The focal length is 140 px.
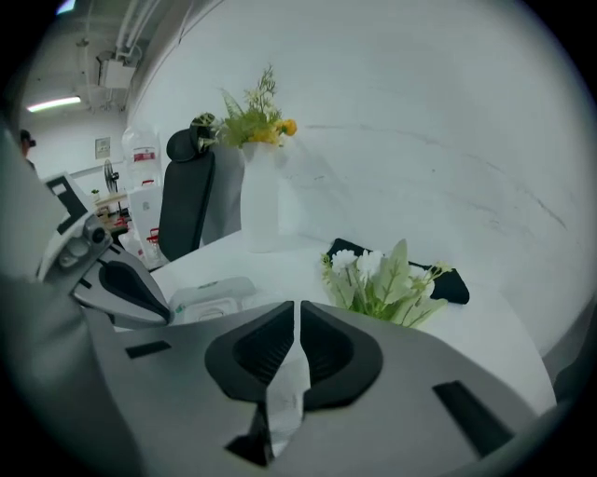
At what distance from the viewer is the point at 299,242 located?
0.394m

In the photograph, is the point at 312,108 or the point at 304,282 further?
the point at 312,108

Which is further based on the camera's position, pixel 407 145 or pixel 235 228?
pixel 235 228

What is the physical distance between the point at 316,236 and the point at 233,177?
371mm

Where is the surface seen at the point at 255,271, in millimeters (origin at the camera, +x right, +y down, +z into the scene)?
(-90, 71, 272)

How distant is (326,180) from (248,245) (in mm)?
252

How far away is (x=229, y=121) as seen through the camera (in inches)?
7.67

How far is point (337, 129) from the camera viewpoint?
286 mm

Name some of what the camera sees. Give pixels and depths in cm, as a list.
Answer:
- pack (214, 296): 15.4 cm

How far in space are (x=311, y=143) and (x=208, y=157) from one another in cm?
30.4

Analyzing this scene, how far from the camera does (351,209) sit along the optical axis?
0.343 metres

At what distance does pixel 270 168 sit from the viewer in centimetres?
25.9

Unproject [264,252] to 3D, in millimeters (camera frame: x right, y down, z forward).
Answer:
(-85, 40, 330)

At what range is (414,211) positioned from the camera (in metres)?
0.276

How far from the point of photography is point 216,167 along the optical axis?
48.9 cm

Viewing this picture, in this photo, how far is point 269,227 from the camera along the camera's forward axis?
312 mm

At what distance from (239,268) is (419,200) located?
0.426 m

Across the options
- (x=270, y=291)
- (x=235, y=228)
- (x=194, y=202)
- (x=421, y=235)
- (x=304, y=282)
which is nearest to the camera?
(x=270, y=291)
